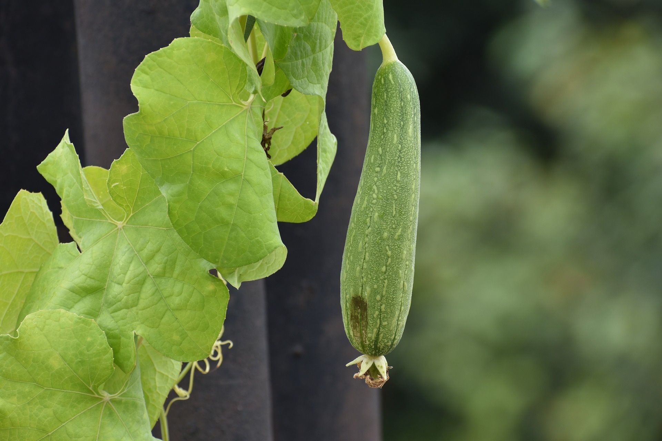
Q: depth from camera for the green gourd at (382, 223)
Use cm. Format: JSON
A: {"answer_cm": 56.7}
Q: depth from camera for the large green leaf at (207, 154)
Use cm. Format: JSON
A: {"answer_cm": 52.0}
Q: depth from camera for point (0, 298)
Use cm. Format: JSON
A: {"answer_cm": 62.8}
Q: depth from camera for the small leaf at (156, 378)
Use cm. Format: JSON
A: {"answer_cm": 63.7}
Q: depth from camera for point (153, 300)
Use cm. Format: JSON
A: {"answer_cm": 56.2}
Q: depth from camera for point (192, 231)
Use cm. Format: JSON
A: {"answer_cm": 51.9}
